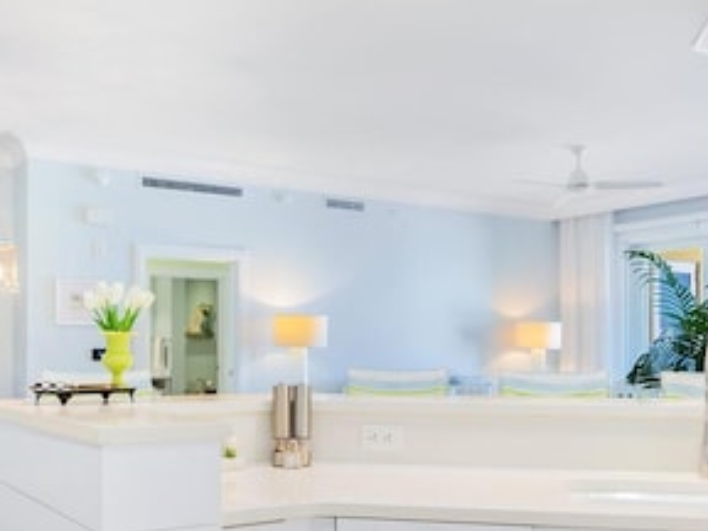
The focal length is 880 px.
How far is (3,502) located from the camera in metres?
2.01

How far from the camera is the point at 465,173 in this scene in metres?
7.87

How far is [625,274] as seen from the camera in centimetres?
895

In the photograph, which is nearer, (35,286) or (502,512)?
(502,512)

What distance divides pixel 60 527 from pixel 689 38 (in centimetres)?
407

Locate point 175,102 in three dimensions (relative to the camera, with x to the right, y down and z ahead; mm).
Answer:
(-1133, -1022, 5648)

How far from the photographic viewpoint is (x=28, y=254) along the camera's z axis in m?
6.46

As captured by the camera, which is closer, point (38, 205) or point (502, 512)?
point (502, 512)

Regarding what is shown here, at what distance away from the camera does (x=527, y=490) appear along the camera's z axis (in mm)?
2008

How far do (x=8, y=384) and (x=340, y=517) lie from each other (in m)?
5.50

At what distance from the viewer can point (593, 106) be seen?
5862mm

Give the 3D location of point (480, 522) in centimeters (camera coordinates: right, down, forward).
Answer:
(26, 52, 175)

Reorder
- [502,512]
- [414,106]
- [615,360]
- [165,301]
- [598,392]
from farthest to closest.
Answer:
[615,360] > [165,301] > [414,106] > [598,392] > [502,512]

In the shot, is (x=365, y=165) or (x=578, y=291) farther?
(x=578, y=291)

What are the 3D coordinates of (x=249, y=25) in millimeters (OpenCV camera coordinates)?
(-514, -1159, 4400)

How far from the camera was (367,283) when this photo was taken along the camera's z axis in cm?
823

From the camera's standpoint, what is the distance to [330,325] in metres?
7.96

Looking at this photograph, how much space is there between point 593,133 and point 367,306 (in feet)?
8.81

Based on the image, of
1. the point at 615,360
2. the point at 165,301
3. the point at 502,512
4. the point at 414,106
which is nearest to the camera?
the point at 502,512

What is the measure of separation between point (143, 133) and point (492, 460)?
4.77m

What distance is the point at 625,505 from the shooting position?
1899 mm

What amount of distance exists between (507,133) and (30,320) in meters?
3.78

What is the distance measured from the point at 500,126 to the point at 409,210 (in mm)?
2319
